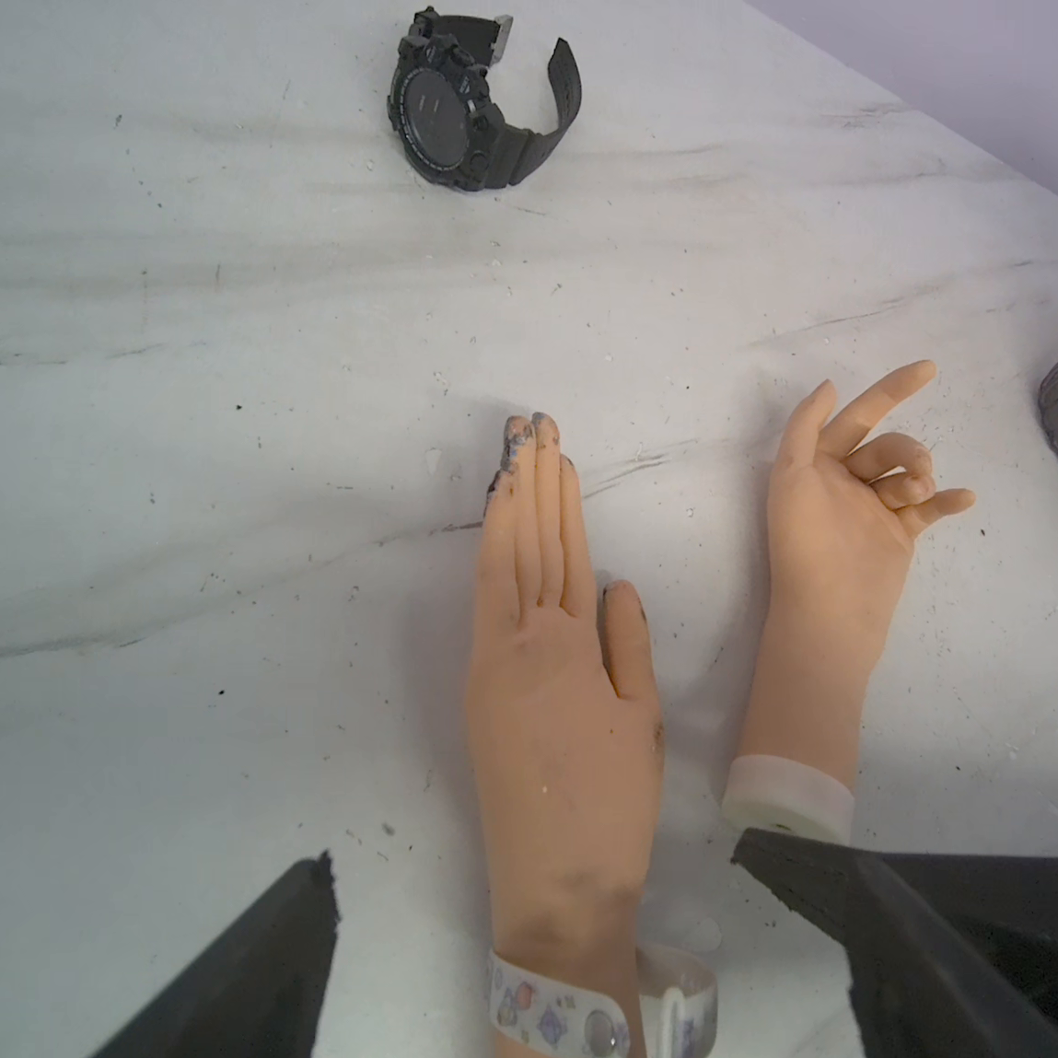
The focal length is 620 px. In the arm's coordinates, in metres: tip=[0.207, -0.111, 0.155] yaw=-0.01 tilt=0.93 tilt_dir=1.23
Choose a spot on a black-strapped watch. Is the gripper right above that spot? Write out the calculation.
Black-strapped watch: at (465, 151)
Where the gripper would land: (434, 854)
Error right in the picture ≈ -0.019 m (as if seen from straight overhead; perspective puts the point's pixel right of the landing spot)
Error up in the picture ≈ 0.273 m
Picture right, in the arm's axes = (cos(yaw), sin(yaw)) = (cos(-0.01), sin(-0.01)) = (1.000, -0.010)
Picture up, in the arm's axes = (-sin(yaw), cos(yaw)) = (0.010, 1.000)
Move = error right × picture right + error up × picture up = -0.019 × (1.000, -0.010) + 0.273 × (0.010, 1.000) = (-0.016, 0.273) m
Target = tip + move = (0.207, -0.111) + (-0.016, 0.273) = (0.191, 0.162) m
Length of the move = √((-0.016)² + 0.273²) = 0.273 m
Lined up (within 0.02 m)? 0.273 ≥ 0.02, so no
